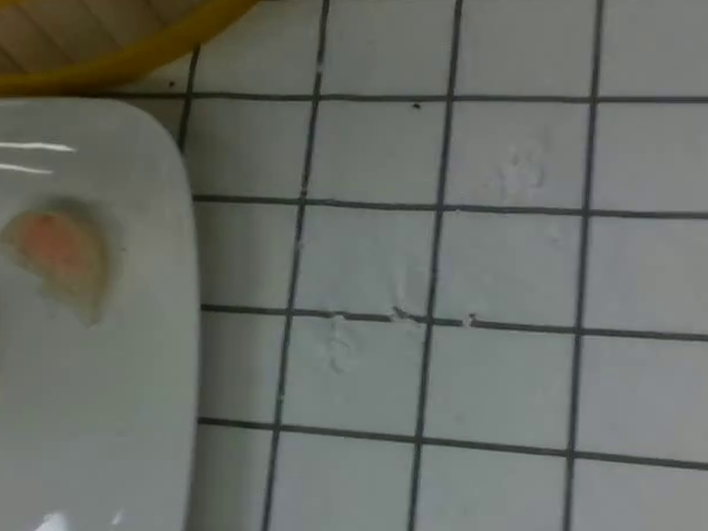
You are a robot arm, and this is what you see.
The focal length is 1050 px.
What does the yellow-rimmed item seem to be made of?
Woven bamboo or wood, perhaps plastic
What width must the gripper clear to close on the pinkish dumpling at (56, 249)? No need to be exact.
0.04 meters
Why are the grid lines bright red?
They aren't red; they're dark grey.
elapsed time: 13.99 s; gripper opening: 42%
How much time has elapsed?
The elapsed time is 13.99 s.
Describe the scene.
A pale plate holding a small dumpling-like piece with a pinkish middle sits at the left. Part of a round item with a yellow rim shows in the top left corner. The rest is a white surface with a grid of dark lines, with a few small marks and specks on it.
